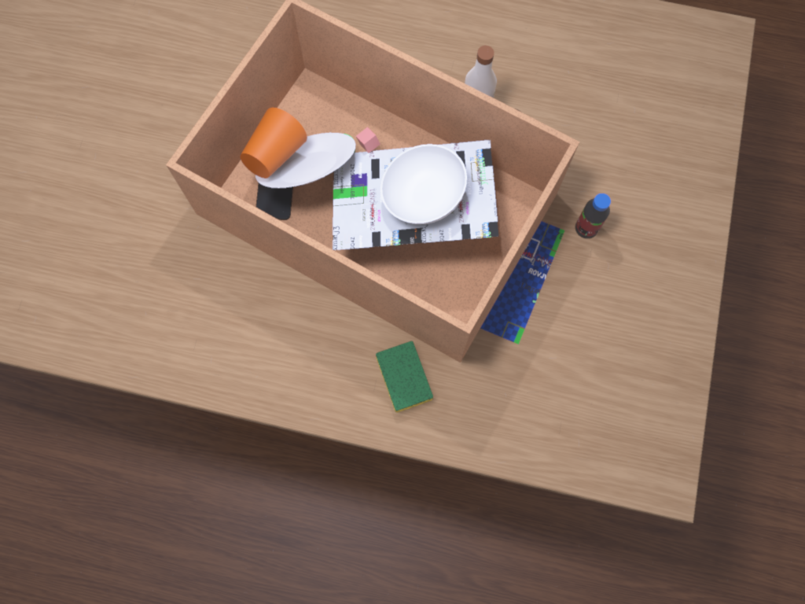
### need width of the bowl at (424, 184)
0.15 m

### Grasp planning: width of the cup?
0.08 m

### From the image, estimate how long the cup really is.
0.13 m

